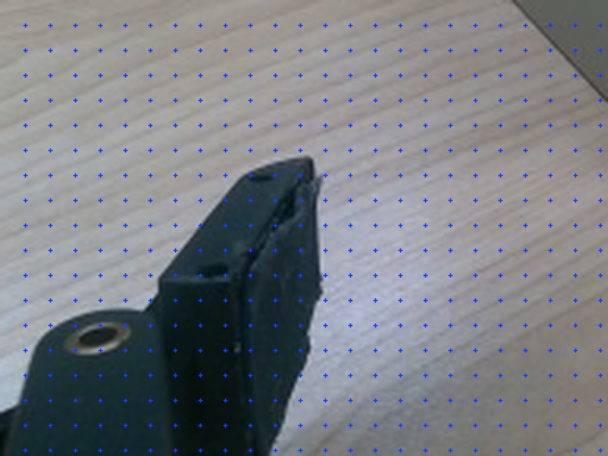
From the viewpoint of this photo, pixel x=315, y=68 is 7 in away.
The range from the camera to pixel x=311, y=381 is 5 in.
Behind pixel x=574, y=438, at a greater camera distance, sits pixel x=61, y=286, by 1 in.
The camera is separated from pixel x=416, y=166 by 6 in.
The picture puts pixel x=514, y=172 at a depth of 6 in.
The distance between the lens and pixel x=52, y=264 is 6 in.
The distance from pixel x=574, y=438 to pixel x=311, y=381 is 2 in.
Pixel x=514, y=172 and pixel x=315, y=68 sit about 2 in from each other.
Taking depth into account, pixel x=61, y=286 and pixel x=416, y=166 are 3 in apart.
